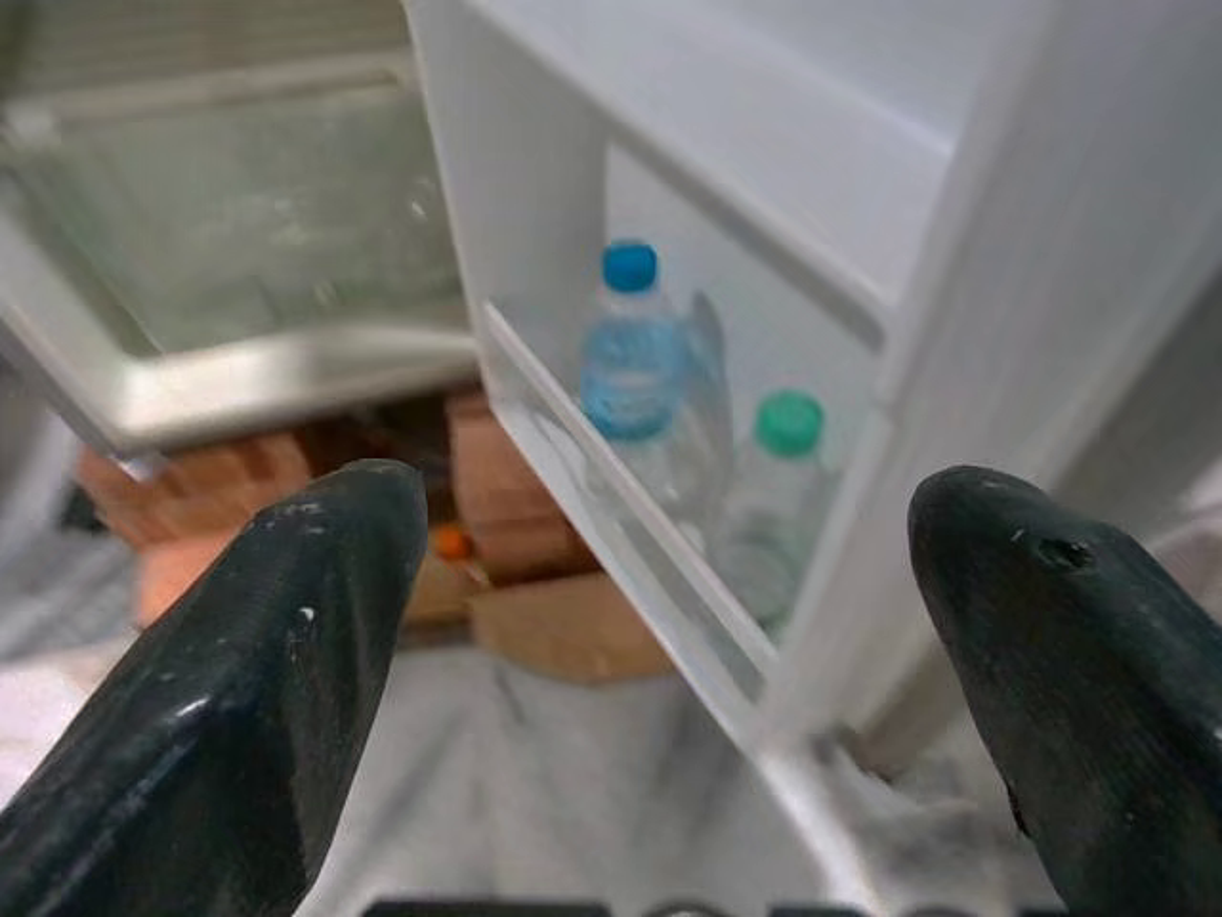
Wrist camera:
1. How wide is the blue cap at (x=631, y=262), so I know how far to open the claw?
[A] 12.2 cm
[B] 2.6 cm
[C] 7.3 cm
[D] 4.4 cm
[B] 2.6 cm
2. How far does the blue cap at (x=631, y=262) sit from the green cap at (x=799, y=415)?
[A] 22.0 cm
[B] 11.3 cm
[B] 11.3 cm
